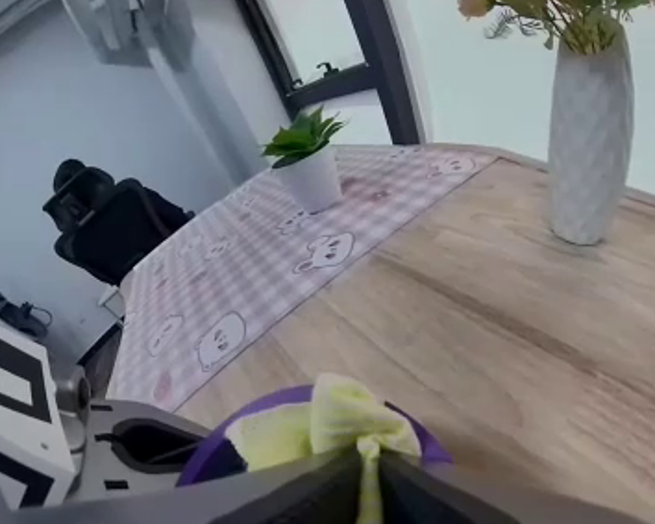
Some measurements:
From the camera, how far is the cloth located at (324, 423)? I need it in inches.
4.2 inches
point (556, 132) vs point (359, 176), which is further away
point (359, 176)
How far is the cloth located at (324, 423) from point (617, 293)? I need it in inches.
10.1 inches
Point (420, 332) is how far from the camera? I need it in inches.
8.8 inches
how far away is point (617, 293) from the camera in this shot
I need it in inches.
6.4 inches
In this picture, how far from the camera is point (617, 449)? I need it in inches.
3.5 inches
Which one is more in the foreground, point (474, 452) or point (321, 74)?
point (474, 452)
